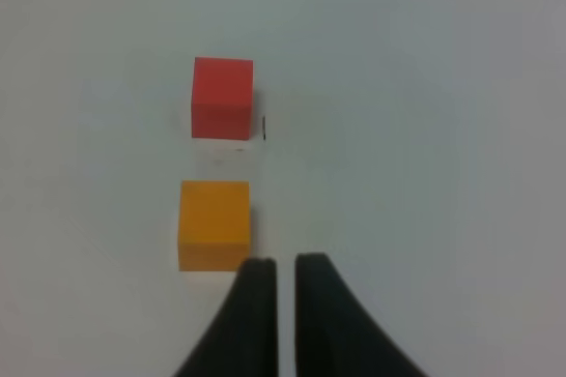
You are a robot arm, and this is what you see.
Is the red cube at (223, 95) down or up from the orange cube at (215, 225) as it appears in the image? up
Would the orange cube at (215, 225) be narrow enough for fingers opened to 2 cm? no
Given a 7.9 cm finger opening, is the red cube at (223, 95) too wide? no
